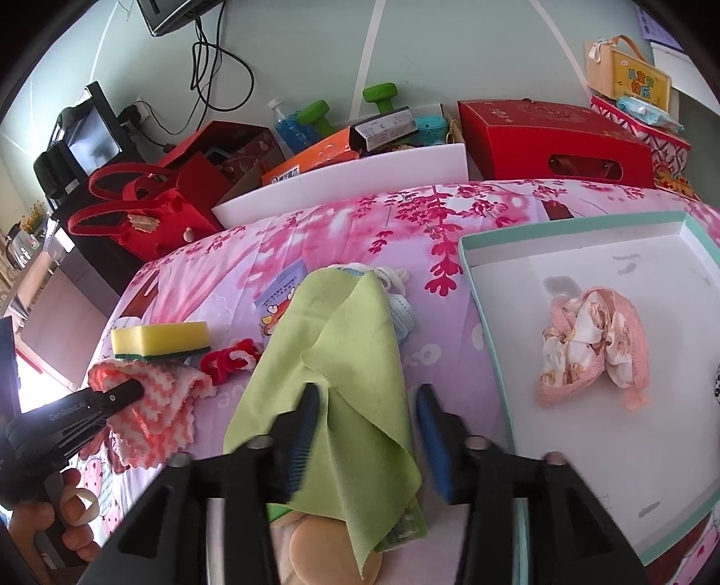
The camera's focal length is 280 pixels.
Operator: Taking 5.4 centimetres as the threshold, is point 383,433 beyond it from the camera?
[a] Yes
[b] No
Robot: a
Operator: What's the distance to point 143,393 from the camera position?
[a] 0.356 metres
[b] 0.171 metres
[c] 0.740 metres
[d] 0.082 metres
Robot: b
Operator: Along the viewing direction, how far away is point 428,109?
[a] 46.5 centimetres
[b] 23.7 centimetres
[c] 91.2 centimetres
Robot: a
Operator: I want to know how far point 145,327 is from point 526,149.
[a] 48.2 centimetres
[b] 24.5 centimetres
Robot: a
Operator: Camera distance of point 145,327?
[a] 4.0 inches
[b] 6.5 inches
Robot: b
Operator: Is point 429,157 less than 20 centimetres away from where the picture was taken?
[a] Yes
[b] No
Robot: b
